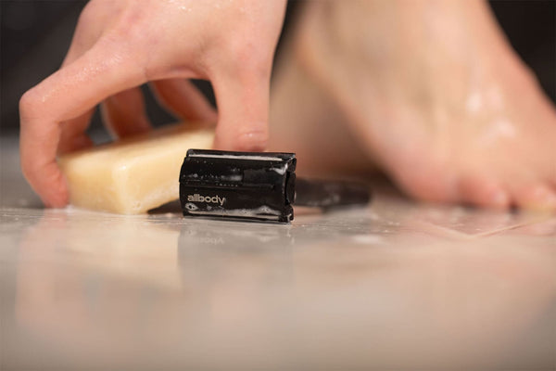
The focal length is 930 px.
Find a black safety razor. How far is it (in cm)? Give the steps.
Location: (256, 186)
Edges: (180, 181), (369, 196)
Size in the image = √((369 − 180)² + (196 − 181)²) = 190 px
True size ≈ 7.3 cm
Distance from the camera = focal length × true size ÷ size in the image = 930 × 7.3 ÷ 190 = 35.7 cm
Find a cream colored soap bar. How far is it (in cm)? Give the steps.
Location: (132, 171)
Edges: (69, 191), (212, 139)
Size in the image = √((212 − 69)² + (191 − 139)²) = 152 px
True size ≈ 6.2 cm
Distance from the camera = focal length × true size ÷ size in the image = 930 × 6.2 ÷ 152 = 37.9 cm
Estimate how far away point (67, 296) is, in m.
0.27
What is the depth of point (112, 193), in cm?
37.8
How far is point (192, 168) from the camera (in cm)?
36.3
